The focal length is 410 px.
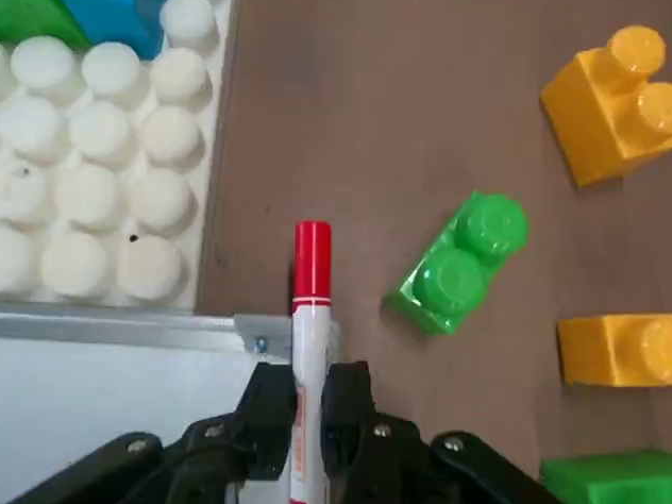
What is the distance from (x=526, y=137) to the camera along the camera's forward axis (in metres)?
0.242

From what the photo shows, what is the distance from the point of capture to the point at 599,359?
0.186m

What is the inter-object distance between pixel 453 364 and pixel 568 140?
5.69 inches

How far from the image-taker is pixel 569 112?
0.752 ft

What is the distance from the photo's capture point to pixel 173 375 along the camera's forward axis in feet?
0.571

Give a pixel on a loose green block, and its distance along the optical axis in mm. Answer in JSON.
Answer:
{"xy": [459, 267], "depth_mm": 164}

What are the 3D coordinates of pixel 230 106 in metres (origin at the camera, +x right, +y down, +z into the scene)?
(-0.060, -0.082, 0.234)

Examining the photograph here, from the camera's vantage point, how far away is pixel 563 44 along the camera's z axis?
0.850 feet

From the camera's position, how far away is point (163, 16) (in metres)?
0.203

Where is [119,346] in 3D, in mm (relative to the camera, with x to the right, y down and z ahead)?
(-92, 40, 175)

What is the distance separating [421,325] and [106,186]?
0.161 metres

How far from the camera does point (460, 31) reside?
0.256 m

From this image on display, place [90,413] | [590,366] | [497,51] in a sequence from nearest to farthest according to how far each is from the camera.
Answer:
[90,413]
[590,366]
[497,51]

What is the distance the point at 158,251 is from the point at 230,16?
138 mm

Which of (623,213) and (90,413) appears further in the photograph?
(623,213)

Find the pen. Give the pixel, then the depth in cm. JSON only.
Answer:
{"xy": [309, 314], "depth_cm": 13.4}

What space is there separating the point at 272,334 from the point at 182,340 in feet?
0.127

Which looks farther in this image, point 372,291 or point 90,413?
point 372,291

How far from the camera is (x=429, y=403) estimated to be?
0.673 feet
